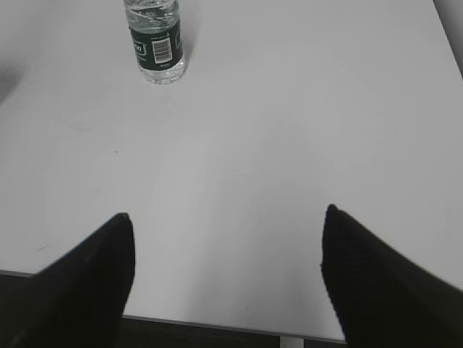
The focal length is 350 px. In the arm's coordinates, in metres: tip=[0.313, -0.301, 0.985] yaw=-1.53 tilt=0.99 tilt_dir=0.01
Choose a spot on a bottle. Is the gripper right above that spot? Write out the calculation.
Bottle: pixel (155, 40)
Going straight down, the gripper lands at: (214, 326)
Offset right in the image ≈ -0.070 m
Offset up in the image ≈ 0.286 m
Image right, in the arm's axes = (cos(yaw), sin(yaw)) = (cos(-1.53), sin(-1.53)) = (0.041, -0.999)
Image up, in the arm's axes = (-sin(yaw), cos(yaw)) = (0.999, 0.041)
Move = offset right · image right + offset up · image up = -0.070 · (0.041, -0.999) + 0.286 · (0.999, 0.041) = (0.283, 0.082) m
Target = tip + move = (0.313, -0.301) + (0.283, 0.082) = (0.596, -0.219) m
Distance to move = √(0.283² + 0.082²) = 0.295 m
Lined up (within 0.02 m)? 0.295 ≥ 0.02, so no
